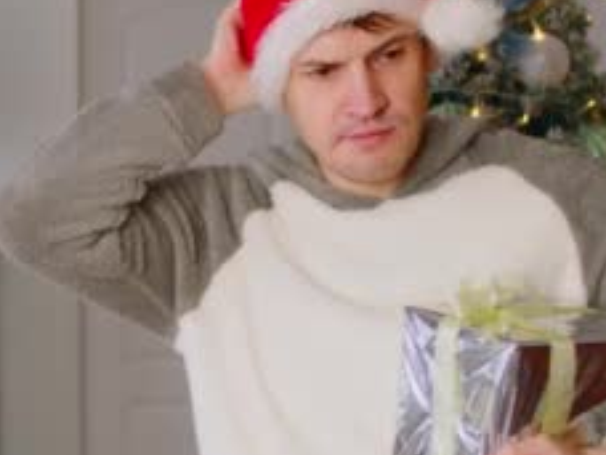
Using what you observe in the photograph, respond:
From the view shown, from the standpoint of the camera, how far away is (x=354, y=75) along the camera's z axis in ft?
5.34

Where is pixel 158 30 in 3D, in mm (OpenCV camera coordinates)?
(-448, -608, 5532)

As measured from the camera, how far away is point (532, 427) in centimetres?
145

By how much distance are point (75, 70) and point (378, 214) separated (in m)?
3.88

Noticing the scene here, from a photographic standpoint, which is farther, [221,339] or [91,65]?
[91,65]

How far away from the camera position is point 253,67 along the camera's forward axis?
5.50 feet

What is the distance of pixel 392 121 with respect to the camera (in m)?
1.61

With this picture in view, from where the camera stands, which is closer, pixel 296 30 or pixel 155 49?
pixel 296 30

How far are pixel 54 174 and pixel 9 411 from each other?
398 centimetres

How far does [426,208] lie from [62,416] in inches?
158

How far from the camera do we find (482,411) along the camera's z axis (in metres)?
1.44

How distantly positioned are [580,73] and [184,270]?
1.41 meters

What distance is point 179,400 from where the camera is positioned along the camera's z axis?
5620 mm

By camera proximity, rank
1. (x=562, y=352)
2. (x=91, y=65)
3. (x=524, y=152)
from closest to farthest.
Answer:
1. (x=562, y=352)
2. (x=524, y=152)
3. (x=91, y=65)

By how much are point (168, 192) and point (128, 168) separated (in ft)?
0.31

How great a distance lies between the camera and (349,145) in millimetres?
1612

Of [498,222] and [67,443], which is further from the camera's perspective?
[67,443]

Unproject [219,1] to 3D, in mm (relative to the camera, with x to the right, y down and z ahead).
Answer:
(-260, -700, 5556)

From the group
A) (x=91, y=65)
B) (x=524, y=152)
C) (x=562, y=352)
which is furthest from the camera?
(x=91, y=65)

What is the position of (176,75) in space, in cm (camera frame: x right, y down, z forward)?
(-12, -14, 165)

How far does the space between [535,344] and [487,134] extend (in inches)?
14.0

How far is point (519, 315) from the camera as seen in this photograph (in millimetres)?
1475
